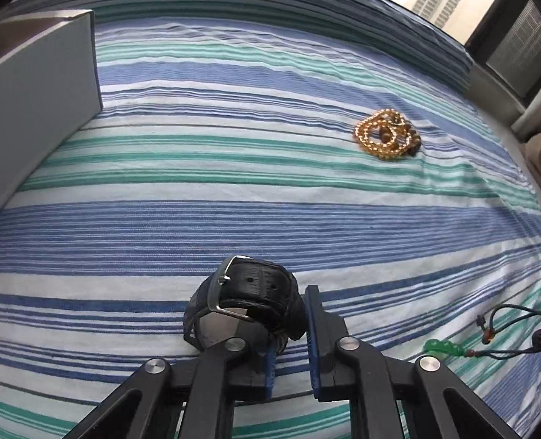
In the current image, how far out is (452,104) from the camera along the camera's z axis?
1.465 ft

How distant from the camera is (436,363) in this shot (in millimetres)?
60

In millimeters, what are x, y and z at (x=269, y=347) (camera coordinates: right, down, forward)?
(-1, 44, 82)

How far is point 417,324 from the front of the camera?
155mm

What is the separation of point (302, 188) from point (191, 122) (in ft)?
0.361

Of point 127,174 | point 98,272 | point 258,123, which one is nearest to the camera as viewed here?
point 98,272

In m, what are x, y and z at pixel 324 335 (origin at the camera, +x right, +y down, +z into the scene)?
(0.018, 0.040, 0.083)

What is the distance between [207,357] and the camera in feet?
0.235

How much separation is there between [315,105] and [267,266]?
0.223 meters

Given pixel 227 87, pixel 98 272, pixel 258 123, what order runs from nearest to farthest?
1. pixel 98 272
2. pixel 258 123
3. pixel 227 87

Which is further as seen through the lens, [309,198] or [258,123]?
[258,123]

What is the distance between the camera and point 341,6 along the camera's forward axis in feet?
1.266

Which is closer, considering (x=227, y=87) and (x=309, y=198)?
(x=309, y=198)

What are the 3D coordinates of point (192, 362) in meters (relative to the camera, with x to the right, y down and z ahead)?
(-0.027, 0.047, 0.074)

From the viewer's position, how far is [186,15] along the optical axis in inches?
13.86

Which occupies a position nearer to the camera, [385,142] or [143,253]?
[143,253]

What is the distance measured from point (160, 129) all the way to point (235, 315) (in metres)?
0.170

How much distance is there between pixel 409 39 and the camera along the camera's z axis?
1.439 feet

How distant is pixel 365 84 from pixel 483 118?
516 mm

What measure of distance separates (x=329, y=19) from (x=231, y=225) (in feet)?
1.630

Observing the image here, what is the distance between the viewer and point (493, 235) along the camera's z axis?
237mm

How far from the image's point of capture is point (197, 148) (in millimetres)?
191

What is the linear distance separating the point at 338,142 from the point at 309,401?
215 mm
